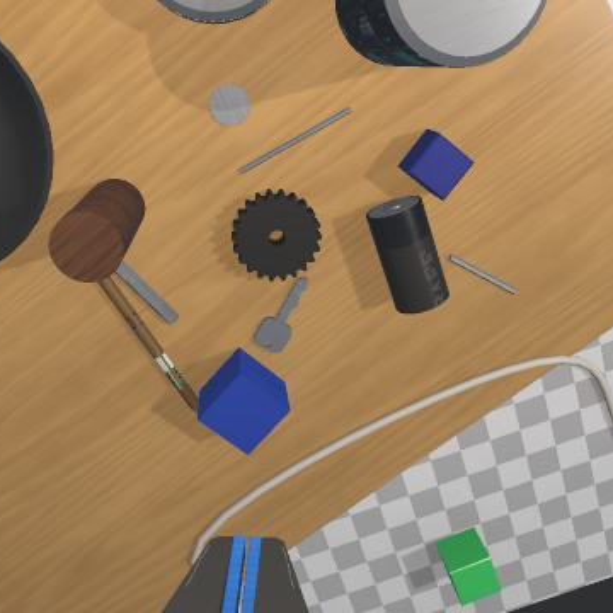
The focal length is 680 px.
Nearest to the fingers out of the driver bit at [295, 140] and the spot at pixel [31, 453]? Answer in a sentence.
Closest is the driver bit at [295, 140].

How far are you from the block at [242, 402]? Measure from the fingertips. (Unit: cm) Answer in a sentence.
I estimate 25.4cm.

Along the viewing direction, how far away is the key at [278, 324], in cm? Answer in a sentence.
It's 41.7cm away.

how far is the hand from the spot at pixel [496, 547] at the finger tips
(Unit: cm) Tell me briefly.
My estimate: 41.0cm.

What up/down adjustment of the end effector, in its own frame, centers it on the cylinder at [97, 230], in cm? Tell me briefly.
About 2.8cm up.

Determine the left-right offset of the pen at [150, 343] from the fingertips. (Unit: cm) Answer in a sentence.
That's 8.1cm to the left.

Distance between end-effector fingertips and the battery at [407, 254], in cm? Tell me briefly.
About 26.1cm from the battery at [407, 254].

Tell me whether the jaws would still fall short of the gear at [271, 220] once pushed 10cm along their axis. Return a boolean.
true

